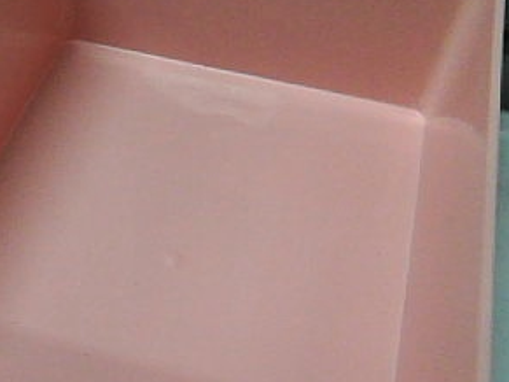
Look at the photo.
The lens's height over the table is 0.327m.
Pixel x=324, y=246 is 0.000m above the table.
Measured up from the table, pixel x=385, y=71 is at 0.026m.
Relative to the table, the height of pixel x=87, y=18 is 0.021m.
